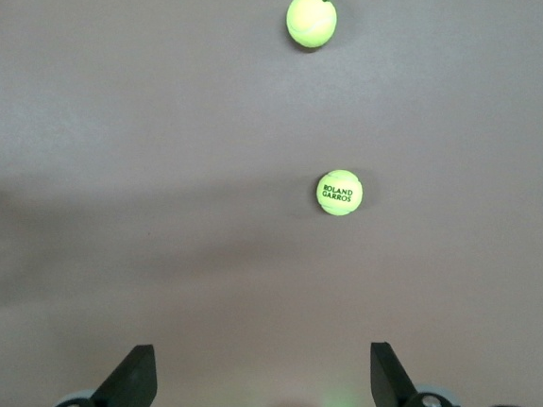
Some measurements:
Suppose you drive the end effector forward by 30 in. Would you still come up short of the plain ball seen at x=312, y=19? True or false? False
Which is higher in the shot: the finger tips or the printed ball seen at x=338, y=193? The printed ball seen at x=338, y=193
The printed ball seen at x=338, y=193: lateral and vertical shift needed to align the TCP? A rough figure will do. Right 3 in / up 2 in
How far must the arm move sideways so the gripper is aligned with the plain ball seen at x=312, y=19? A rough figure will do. Right 2 in
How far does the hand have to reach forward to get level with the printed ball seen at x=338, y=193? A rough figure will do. 15 in
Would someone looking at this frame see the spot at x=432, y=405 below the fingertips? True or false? True
